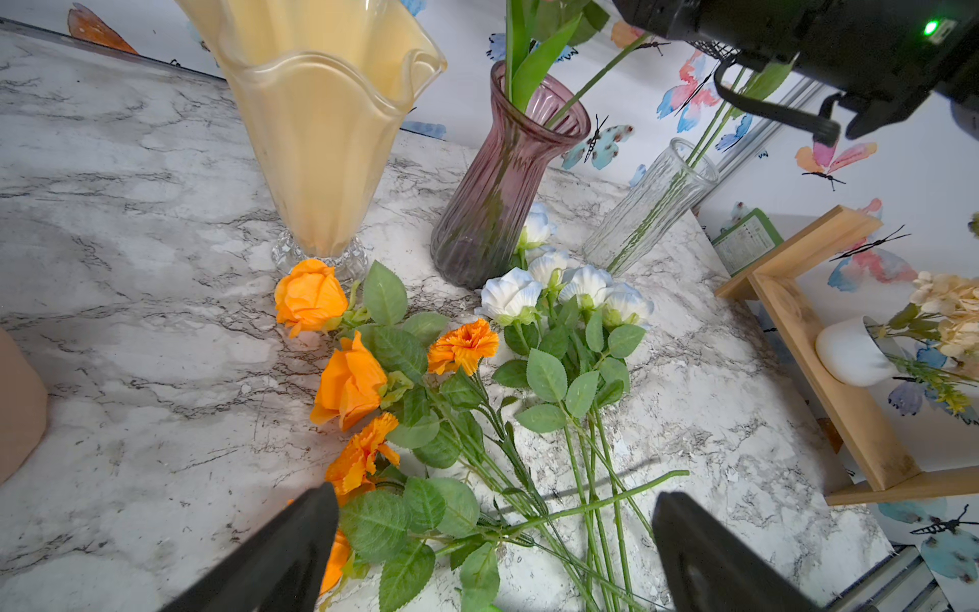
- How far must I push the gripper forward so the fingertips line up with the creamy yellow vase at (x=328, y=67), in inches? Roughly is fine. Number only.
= 6
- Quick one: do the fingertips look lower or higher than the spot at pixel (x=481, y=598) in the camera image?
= higher
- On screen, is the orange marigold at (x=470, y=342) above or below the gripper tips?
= above
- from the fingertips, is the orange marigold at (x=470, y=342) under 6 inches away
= no
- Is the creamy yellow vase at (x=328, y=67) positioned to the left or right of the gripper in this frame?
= left
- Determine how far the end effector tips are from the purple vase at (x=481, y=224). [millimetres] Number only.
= 304
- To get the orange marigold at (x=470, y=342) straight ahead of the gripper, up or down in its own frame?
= down
